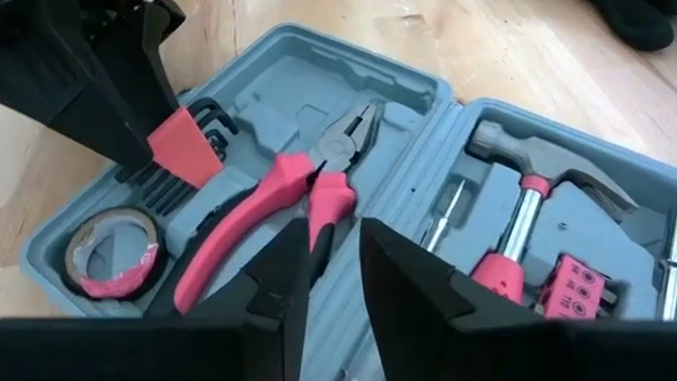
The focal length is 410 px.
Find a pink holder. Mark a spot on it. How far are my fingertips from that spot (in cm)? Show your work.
Where the fingertips would meet: at (335, 232), depth ≈ 10.9 cm
Pink holder: at (187, 146), depth ≈ 19.9 cm
Forward = object depth − fingertip depth = 19.9 − 10.9 = 9.0 cm
Right of the fingertips ≈ -6.4 cm
Down from the fingertips ≈ -2.7 cm
Straight-line distance = √(forward² + right² + down²) = √(9.0² + (-6.4)² + (-2.7)²) = 11.4 cm
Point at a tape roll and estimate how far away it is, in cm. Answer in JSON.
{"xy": [117, 248], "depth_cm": 18.4}
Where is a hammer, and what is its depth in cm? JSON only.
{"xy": [531, 187], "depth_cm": 18.4}
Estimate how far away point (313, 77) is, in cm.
26.2
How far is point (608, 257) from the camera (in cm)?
16.6
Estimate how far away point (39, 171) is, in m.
0.228
